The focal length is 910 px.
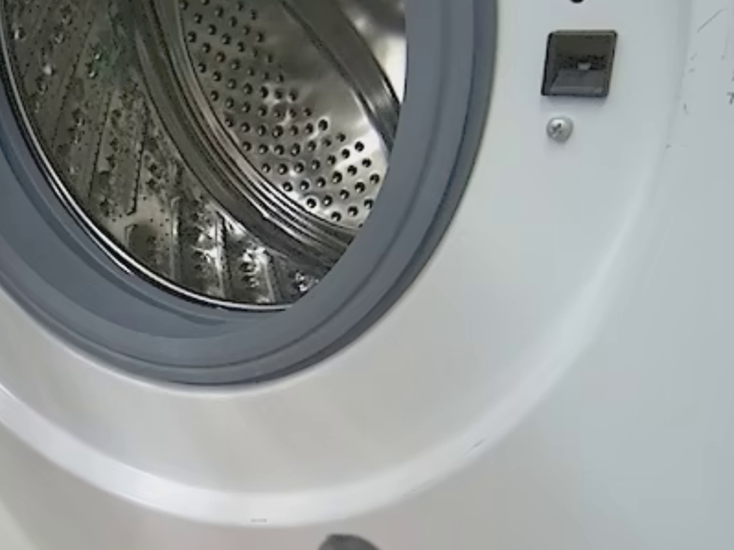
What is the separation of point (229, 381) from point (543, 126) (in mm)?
226

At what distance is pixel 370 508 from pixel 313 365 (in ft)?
0.282

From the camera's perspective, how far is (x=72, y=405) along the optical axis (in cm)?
60.8

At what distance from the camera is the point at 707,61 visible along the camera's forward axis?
0.377 m

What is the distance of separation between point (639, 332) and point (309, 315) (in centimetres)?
15.8

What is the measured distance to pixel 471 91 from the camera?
0.434m

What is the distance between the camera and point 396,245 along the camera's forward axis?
0.468m

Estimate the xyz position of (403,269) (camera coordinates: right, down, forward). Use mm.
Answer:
(15, -2, 471)

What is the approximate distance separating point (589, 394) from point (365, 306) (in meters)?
0.116

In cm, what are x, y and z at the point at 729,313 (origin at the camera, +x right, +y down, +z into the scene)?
(13.5, 1.8, 40.1)

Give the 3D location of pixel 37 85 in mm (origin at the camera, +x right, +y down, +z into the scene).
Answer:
(-235, -140, 659)

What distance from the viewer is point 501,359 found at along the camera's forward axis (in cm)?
46.6

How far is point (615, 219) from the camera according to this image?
1.397 ft

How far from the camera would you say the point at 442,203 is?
45.6 centimetres

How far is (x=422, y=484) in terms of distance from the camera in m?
0.486

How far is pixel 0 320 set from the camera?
0.608 metres
